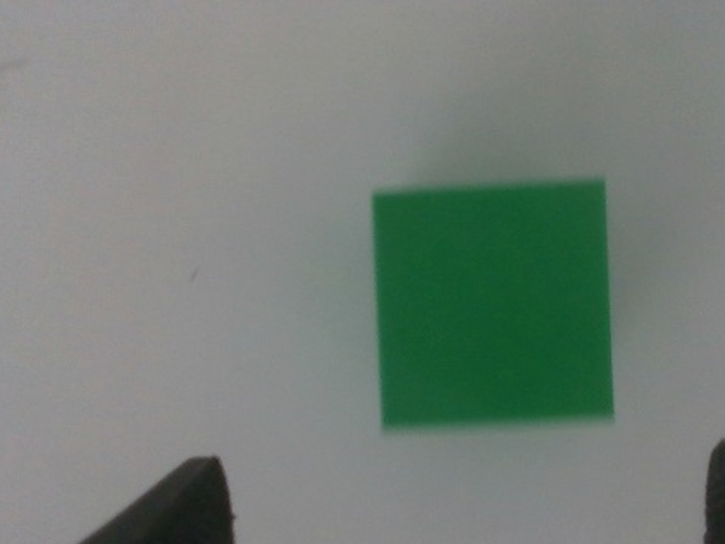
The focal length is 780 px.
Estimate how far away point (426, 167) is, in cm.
21.3
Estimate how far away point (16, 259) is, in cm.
21.4
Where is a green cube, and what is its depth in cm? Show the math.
Pixel: (491, 252)
Edge pixels: (488, 189), (499, 421)
Size in pixels = sqrt((499 - 488)^2 + (421 - 189)^2) = 232 px
True size: about 4.9 cm
Distance from the camera = focal length * true size / size in pixels = 780 * 4.9 / 232 = 16.5 cm
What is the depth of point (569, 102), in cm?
21.2
